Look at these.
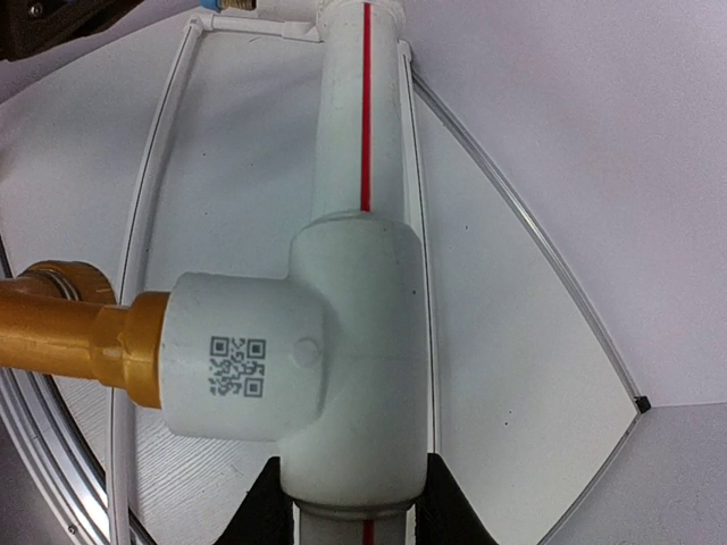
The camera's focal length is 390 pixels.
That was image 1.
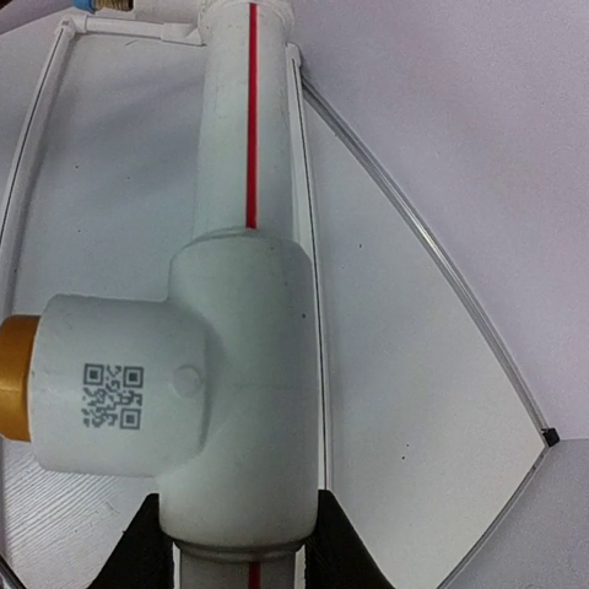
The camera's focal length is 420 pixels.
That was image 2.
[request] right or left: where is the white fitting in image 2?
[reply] Left.
